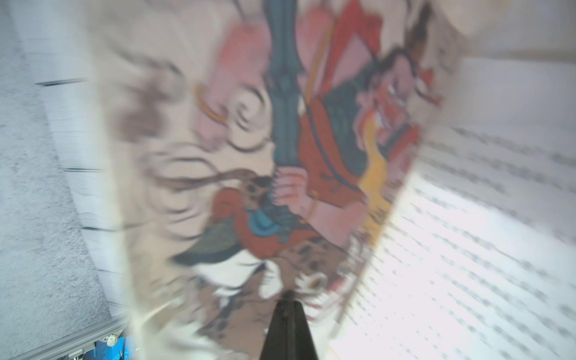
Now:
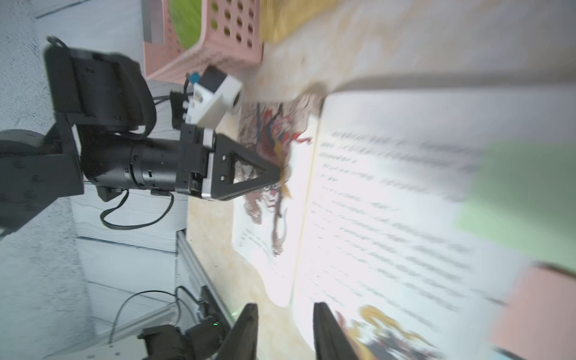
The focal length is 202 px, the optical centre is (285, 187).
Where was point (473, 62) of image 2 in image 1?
out of view
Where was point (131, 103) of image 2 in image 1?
moved
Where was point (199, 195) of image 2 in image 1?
moved
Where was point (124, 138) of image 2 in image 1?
moved
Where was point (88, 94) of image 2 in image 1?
moved
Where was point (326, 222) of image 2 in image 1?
[386, 282]
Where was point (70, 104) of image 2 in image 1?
moved
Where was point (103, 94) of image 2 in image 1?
moved
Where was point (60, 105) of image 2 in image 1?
moved
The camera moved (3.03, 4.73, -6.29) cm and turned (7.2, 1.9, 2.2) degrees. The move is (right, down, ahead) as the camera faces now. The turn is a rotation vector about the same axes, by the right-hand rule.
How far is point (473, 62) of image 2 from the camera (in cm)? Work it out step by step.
Same point in image 1: out of view, so can't triangulate
Estimated depth ≈ 12.1 cm
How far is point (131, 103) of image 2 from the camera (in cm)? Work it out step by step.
Same point in image 1: it moved, so can't triangulate
Estimated depth ≈ 19.5 cm
